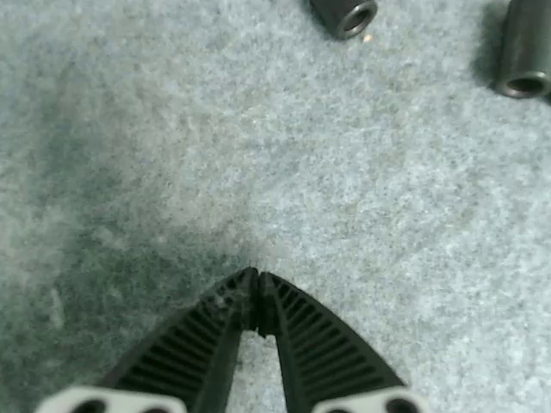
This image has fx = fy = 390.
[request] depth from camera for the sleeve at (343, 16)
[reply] Roughly 135 mm.
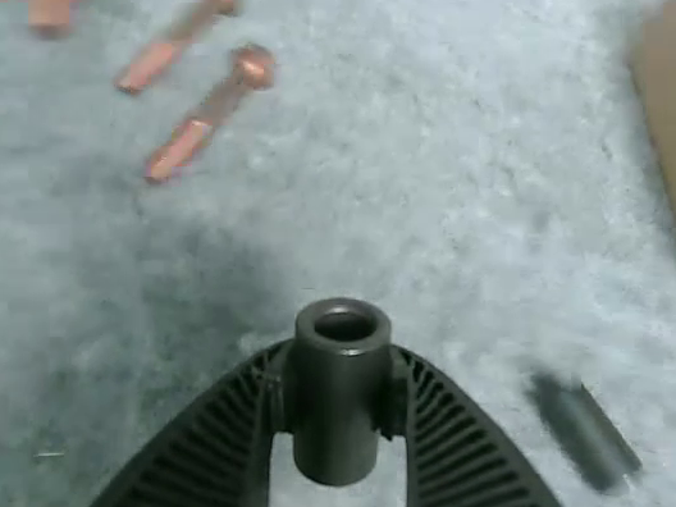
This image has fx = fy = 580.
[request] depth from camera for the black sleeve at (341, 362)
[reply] Roughly 107 mm.
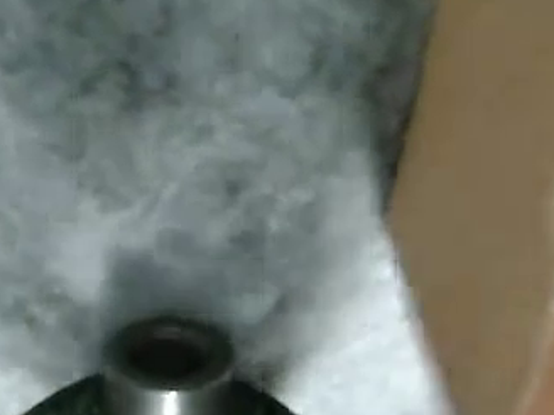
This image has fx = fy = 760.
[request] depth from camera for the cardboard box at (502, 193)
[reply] Roughly 67 mm.
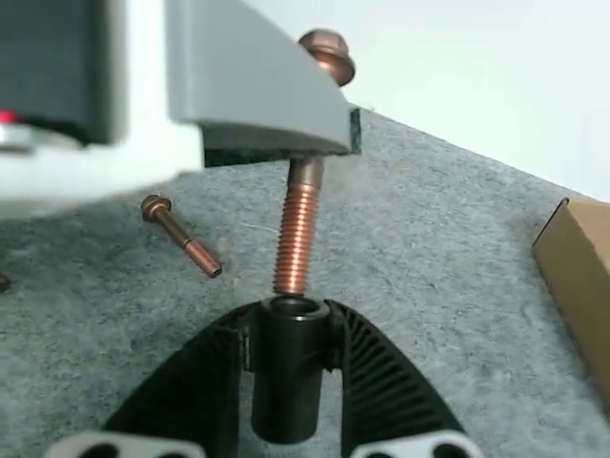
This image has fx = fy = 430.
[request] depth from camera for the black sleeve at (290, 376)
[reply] Roughly 112 mm.
